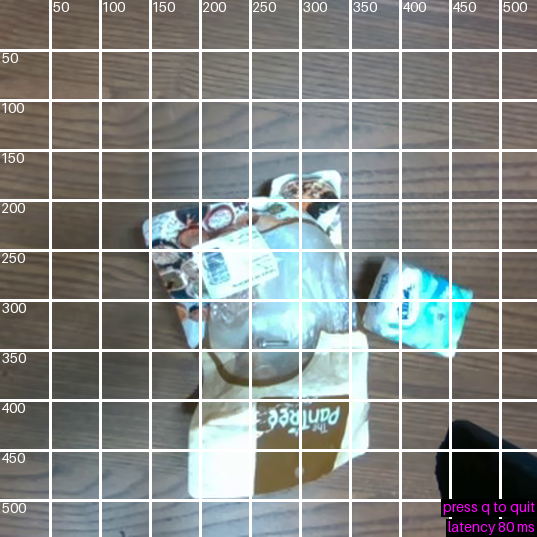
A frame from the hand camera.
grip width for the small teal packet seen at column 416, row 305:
7.3cm.
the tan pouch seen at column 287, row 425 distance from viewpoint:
32.5cm.
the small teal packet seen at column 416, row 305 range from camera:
33.3cm.
